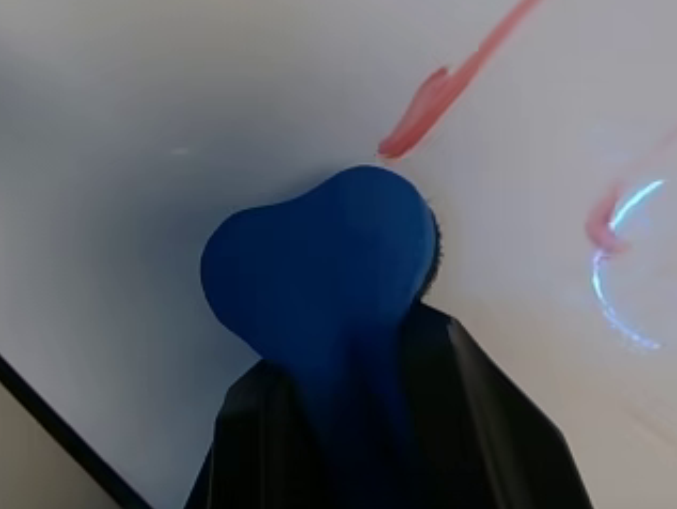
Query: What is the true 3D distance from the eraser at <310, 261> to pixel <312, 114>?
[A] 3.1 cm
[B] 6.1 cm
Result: [A] 3.1 cm
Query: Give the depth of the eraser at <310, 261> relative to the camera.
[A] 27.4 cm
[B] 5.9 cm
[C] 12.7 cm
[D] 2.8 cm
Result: [C] 12.7 cm
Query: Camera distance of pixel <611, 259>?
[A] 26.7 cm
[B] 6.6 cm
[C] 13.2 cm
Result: [C] 13.2 cm
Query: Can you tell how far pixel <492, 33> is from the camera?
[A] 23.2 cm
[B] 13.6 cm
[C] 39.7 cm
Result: [B] 13.6 cm
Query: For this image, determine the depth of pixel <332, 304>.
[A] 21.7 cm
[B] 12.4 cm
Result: [B] 12.4 cm
